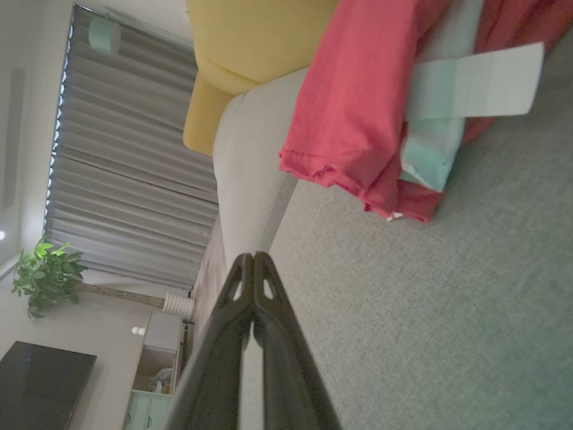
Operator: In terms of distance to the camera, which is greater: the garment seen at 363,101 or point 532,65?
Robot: That would be the garment seen at 363,101.
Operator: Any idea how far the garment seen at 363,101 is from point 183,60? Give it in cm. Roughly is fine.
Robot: roughly 358 cm
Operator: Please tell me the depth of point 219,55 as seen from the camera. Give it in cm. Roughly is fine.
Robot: About 119 cm from the camera.
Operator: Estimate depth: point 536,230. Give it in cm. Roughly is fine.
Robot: 12 cm.
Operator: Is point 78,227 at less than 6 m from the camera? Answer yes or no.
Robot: yes
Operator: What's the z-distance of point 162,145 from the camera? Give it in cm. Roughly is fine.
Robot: 335 cm, roughly.
